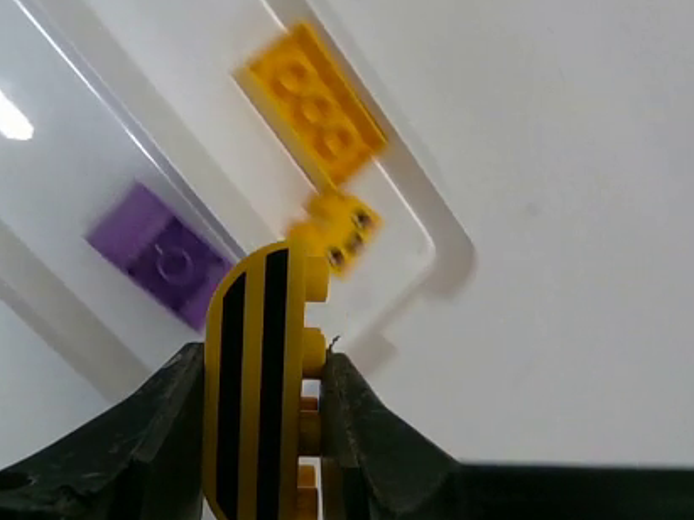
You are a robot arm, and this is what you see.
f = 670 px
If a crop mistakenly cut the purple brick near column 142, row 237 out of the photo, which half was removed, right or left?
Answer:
left
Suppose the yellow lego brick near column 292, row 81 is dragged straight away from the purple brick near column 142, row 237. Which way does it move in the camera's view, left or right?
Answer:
right
